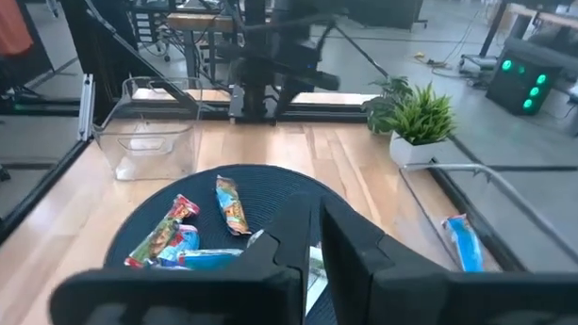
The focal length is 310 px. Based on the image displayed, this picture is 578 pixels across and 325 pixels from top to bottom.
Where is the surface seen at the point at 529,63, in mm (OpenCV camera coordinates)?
(2393, -985, 3028)

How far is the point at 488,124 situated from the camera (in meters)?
2.912

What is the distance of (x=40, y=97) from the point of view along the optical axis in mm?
760

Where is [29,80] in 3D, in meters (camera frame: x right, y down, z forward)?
(-2.595, -0.820, 2.948)

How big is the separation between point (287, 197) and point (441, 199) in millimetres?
289

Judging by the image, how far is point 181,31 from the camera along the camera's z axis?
73.77 inches

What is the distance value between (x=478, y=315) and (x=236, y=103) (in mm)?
784

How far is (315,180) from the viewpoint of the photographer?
1.913ft

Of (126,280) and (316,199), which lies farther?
(316,199)

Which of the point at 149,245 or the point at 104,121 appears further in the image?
the point at 104,121

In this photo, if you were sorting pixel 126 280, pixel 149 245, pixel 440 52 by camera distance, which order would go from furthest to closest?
pixel 440 52, pixel 149 245, pixel 126 280

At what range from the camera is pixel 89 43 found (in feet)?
2.080

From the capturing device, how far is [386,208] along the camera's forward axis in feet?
1.762

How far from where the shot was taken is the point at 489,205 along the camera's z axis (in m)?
0.527

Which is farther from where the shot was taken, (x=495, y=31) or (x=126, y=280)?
(x=495, y=31)

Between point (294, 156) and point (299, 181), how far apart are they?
0.087 meters

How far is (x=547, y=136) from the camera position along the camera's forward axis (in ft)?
9.077

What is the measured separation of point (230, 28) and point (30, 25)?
8.498ft

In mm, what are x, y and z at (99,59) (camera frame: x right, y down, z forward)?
(-419, -227, 656)

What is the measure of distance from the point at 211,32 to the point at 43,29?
2.917 meters

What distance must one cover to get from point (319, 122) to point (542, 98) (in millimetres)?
3442

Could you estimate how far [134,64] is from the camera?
0.677 meters

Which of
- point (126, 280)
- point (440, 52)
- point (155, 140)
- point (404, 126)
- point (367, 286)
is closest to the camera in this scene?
point (126, 280)
